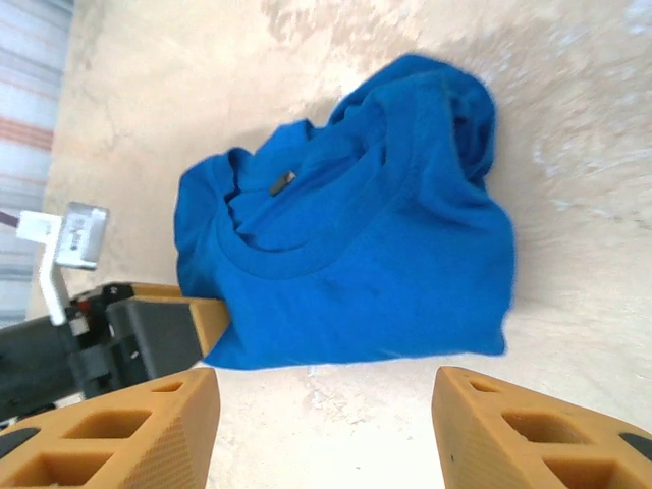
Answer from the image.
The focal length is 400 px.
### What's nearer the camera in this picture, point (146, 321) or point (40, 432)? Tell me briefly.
The closer one is point (40, 432).

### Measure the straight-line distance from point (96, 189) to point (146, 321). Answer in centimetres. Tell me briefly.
35 centimeters or so.

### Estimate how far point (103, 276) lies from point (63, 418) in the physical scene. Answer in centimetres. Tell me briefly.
I get 46 centimeters.

